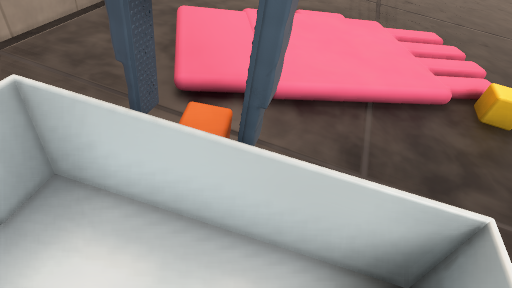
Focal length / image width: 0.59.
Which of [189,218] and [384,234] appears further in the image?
[189,218]

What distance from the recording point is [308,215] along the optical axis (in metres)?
0.155

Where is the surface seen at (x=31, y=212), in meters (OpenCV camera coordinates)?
(-0.125, 0.038, 0.172)

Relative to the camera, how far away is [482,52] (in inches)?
21.78

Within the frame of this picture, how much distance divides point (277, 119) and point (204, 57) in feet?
0.362

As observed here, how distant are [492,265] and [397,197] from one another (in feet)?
0.135

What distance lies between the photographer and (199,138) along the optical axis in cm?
14.0

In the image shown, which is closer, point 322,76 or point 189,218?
point 189,218

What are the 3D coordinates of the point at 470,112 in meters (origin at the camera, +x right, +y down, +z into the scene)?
(0.271, -0.040, 0.388)

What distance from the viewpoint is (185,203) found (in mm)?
177

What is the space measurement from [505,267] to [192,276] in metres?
0.136

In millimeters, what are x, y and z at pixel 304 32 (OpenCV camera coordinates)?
(68, -157, 434)

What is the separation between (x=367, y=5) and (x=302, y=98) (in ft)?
1.429

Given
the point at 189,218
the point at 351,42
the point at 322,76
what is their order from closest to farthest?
the point at 189,218 < the point at 322,76 < the point at 351,42

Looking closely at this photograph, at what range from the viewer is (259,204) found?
0.524 feet

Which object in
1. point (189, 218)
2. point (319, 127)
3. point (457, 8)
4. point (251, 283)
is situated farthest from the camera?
point (457, 8)

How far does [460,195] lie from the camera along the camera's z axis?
0.276 meters

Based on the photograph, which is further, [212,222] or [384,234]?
[212,222]

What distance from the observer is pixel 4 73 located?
0.300 metres

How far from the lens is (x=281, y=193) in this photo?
0.150 meters

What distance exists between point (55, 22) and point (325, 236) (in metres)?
2.565

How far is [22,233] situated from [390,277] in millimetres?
200

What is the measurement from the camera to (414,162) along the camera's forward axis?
300 millimetres
